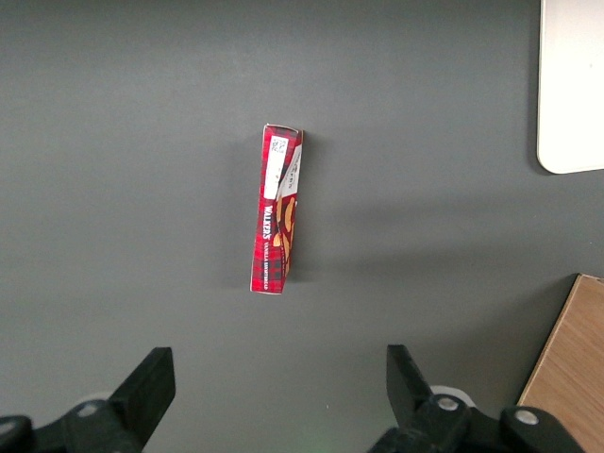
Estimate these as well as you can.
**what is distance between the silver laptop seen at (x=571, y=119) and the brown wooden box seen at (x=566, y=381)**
approx 364 millimetres

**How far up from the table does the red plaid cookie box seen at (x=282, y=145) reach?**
I'd say 106 millimetres.

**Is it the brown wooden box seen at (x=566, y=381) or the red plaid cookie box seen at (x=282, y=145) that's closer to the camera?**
It looks like the red plaid cookie box is nearer.

